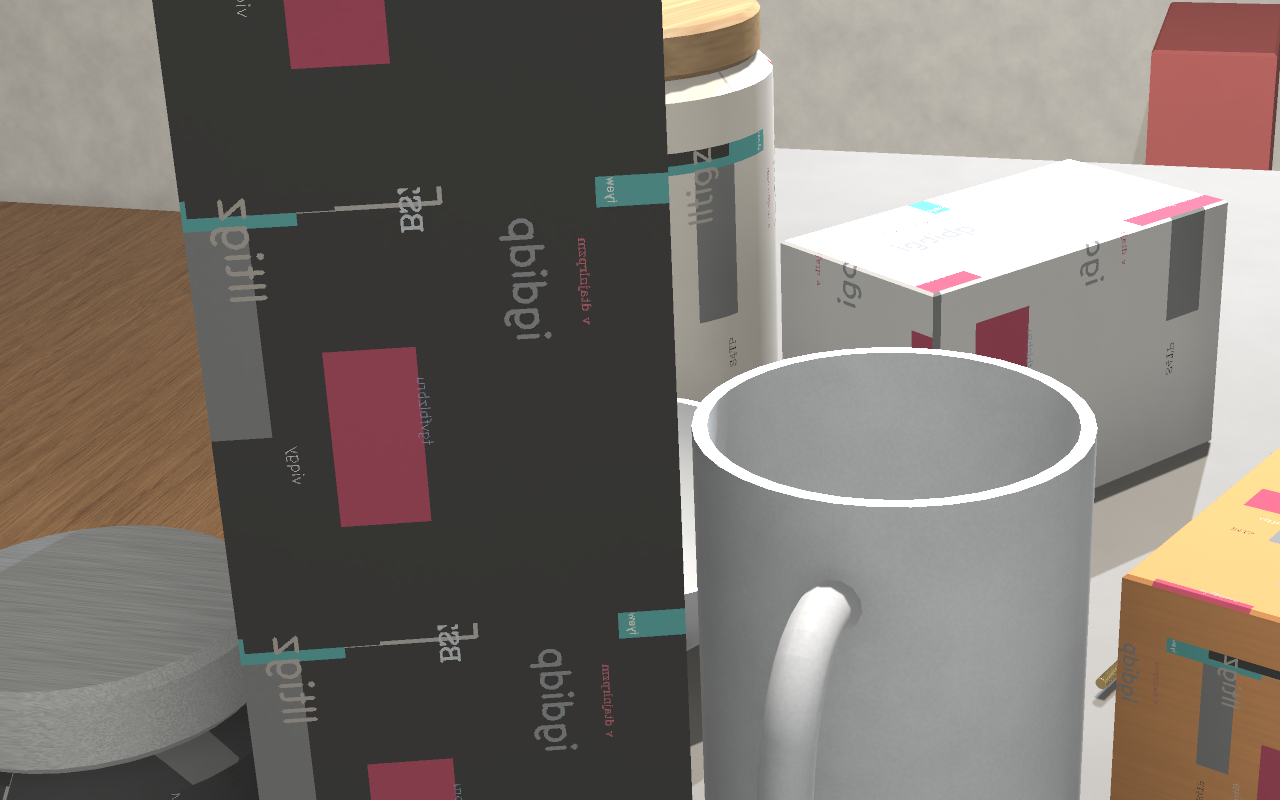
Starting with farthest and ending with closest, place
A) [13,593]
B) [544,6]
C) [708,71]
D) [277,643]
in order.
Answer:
1. [708,71]
2. [13,593]
3. [277,643]
4. [544,6]

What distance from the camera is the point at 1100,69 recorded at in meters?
3.08

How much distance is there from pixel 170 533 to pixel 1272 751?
0.715 feet

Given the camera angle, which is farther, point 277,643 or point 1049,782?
point 1049,782

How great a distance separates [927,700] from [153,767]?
141 mm

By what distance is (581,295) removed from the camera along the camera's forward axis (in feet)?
0.79

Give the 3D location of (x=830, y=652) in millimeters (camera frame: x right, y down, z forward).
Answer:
(33, 44, 358)

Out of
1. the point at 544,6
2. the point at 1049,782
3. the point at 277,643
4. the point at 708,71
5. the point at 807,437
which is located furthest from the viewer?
the point at 708,71

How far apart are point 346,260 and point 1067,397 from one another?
210 millimetres

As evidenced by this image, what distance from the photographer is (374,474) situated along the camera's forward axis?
24.7 centimetres

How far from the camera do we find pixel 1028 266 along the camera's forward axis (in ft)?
1.87

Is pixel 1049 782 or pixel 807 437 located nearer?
pixel 1049 782

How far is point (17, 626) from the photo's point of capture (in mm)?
341

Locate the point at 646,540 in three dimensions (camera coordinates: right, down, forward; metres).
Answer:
(0.001, 0.017, 0.253)

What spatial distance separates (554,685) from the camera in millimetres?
259

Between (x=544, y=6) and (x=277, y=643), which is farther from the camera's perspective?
(x=277, y=643)

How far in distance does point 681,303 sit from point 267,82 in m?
0.38

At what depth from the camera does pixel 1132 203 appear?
2.019 ft

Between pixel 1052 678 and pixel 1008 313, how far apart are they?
7.68 inches

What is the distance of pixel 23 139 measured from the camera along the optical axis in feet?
12.16

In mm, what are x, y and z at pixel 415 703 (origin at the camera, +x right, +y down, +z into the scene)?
(-28, 38, 259)

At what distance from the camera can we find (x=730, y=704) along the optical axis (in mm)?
404

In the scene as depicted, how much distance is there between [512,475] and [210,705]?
0.11 meters
